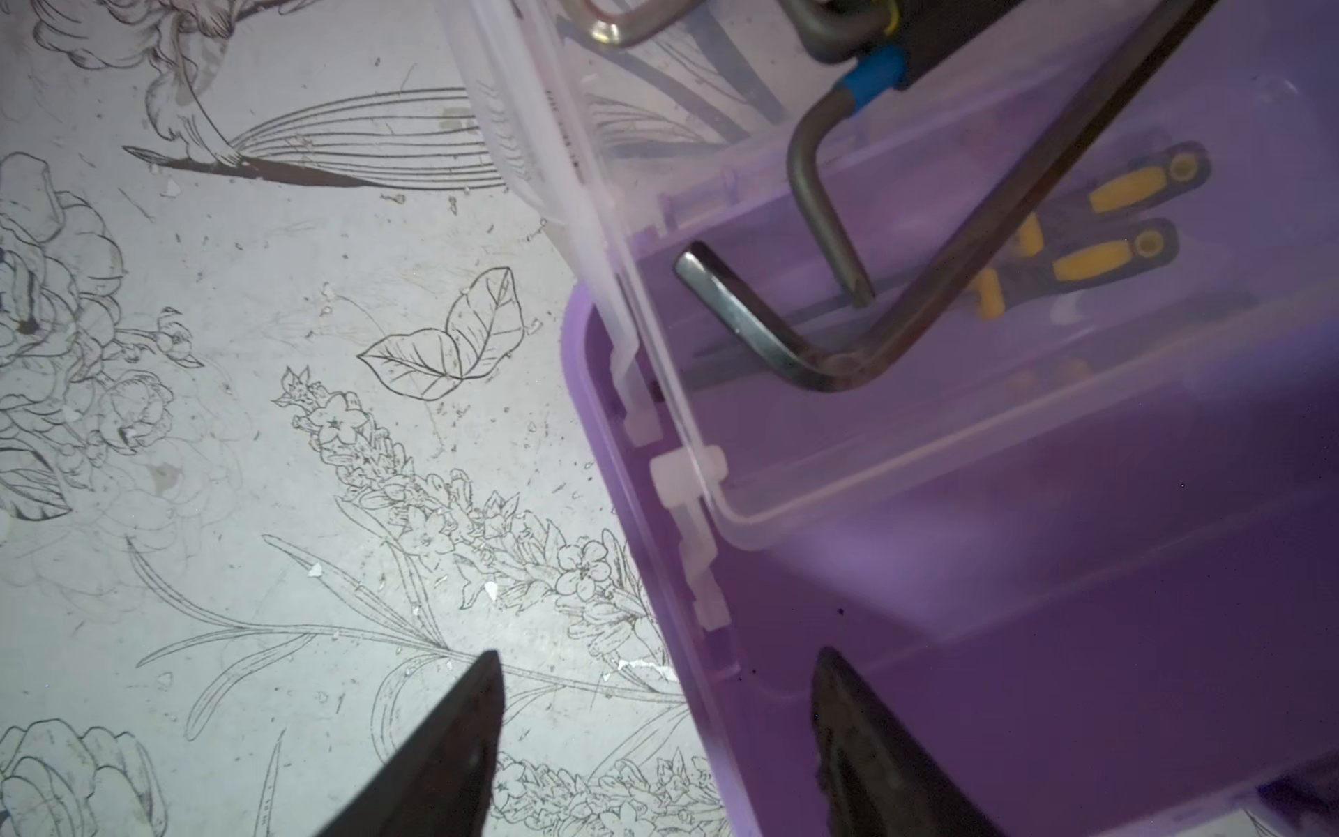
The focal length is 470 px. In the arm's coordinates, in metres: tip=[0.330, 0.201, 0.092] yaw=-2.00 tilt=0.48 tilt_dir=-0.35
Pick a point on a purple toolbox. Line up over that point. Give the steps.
Purple toolbox: at (1014, 579)
Spot straight below the gripper: (669, 560)
Error right in the picture ≈ 0.126 m
Error up in the picture ≈ -0.003 m
Picture right, in the arm's axes = (cos(yaw), sin(yaw)) = (cos(-2.00), sin(-2.00)) = (-0.416, -0.909)
Picture up, in the arm's axes = (-sin(yaw), cos(yaw)) = (0.909, -0.416)
Move = error right × picture right + error up × picture up = 0.126 × (-0.416, -0.909) + (-0.003) × (0.909, -0.416) = (-0.055, -0.113) m
Goal = tip + move = (0.330, 0.201) + (-0.055, -0.113) = (0.275, 0.088) m
Distance to move = √((-0.055)² + (-0.113)²) = 0.126 m
Already lined up (within 0.02 m)? 0.126 ≥ 0.02, so no
